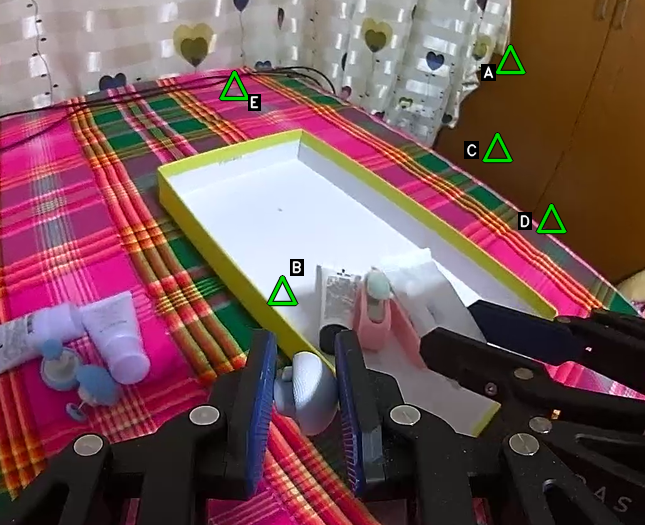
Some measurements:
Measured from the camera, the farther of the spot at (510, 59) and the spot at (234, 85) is the spot at (510, 59).
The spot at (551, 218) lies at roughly 98.3 cm from the camera.
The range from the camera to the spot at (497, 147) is 101.9 cm.
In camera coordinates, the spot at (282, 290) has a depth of 25.4 cm.
